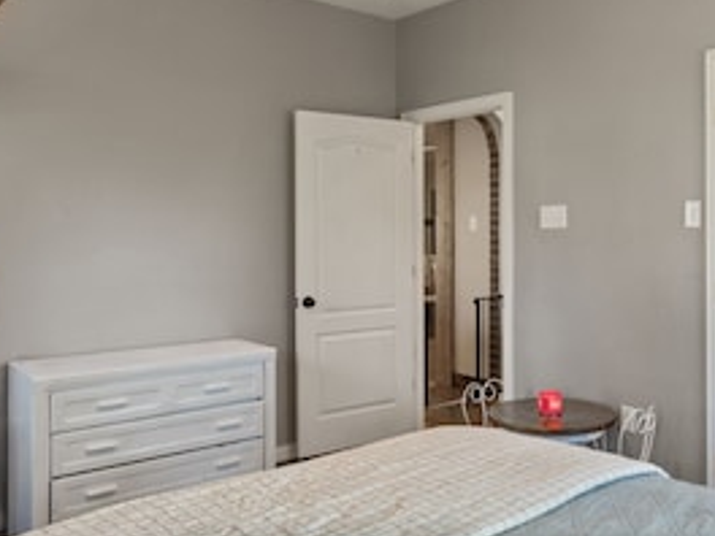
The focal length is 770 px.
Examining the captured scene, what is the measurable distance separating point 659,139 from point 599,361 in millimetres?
1053

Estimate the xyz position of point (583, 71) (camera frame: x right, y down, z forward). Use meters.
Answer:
(1.08, -0.93, 3.52)

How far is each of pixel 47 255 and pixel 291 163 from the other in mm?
1311

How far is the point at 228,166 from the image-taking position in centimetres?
407

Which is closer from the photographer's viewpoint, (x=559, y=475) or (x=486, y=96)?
(x=559, y=475)

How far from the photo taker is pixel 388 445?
215 centimetres

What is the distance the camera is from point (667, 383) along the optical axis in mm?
3217

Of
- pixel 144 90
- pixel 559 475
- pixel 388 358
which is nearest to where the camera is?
pixel 559 475

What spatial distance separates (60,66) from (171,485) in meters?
1.92

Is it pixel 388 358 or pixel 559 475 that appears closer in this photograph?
pixel 559 475

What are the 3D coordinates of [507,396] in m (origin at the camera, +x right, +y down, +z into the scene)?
(0.79, 0.66, 3.95)

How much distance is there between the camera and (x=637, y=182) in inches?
130

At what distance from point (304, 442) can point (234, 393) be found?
30.1 inches

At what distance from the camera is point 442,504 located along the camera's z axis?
5.57ft

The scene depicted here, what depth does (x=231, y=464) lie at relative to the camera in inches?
141

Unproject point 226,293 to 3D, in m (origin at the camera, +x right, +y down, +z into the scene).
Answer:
(-0.65, 0.12, 4.08)

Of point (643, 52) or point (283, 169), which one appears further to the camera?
point (283, 169)

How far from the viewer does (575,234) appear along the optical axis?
3.61m

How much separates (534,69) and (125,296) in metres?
2.27

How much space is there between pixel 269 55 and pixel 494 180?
2.32m

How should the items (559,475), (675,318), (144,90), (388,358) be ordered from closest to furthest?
(559,475) < (675,318) < (144,90) < (388,358)

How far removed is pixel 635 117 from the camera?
3.30 m

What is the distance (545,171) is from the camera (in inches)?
147
